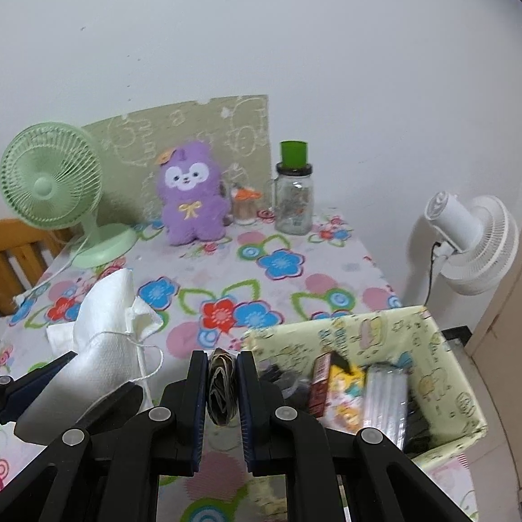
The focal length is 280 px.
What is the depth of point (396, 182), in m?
0.59
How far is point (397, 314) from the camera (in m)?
0.23
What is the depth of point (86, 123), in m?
0.52
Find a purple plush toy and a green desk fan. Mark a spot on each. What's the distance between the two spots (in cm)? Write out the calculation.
Purple plush toy: pixel (188, 181), depth ≈ 52.7 cm
Green desk fan: pixel (50, 169), depth ≈ 37.6 cm
Offset across the image ≈ 22.5 cm
Depth offset = 52.7 − 37.6 = 15.1 cm
Straight-line distance = √(offset across the image² + depth offset²) = √(22.5² + 15.1²) = 27.1 cm
